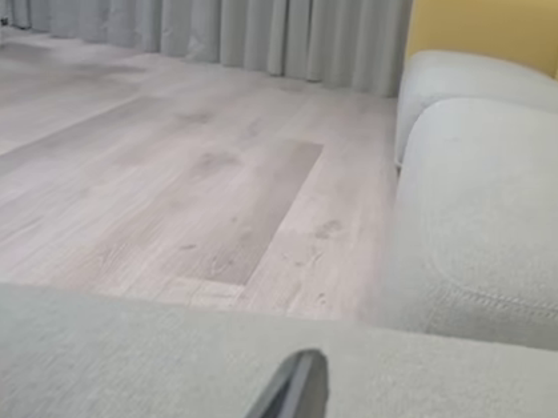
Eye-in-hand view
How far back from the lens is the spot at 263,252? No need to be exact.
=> 57 inches
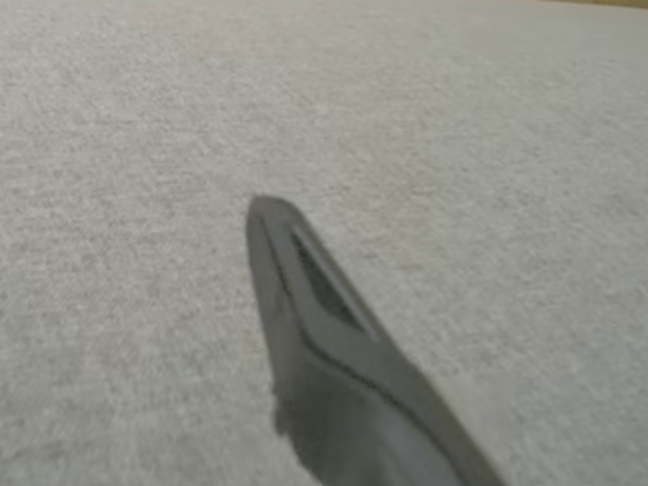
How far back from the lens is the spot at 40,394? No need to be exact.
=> 5 inches
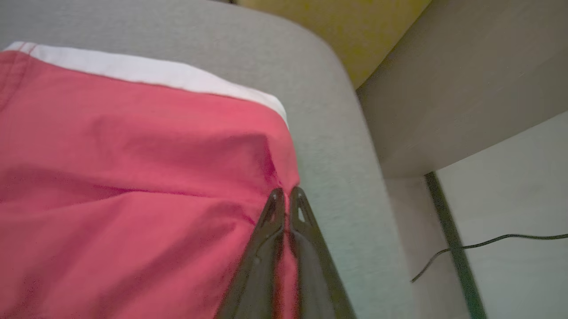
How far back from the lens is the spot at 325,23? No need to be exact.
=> 14 inches
